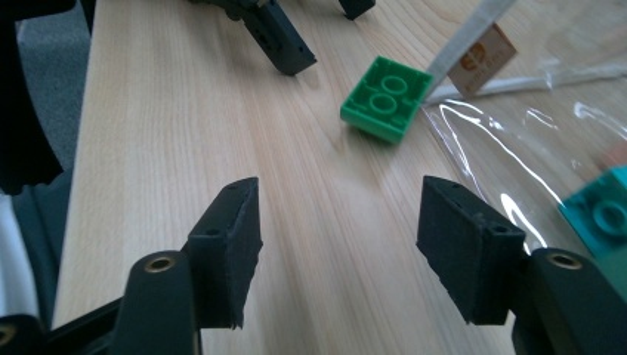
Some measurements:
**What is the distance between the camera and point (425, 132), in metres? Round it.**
0.18 metres

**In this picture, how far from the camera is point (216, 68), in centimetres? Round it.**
19 centimetres

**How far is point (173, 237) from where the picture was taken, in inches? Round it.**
5 inches

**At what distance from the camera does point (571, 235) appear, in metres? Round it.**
0.15 metres

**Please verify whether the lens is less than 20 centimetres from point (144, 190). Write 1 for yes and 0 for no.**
1

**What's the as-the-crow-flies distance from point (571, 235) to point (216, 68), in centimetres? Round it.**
21 centimetres

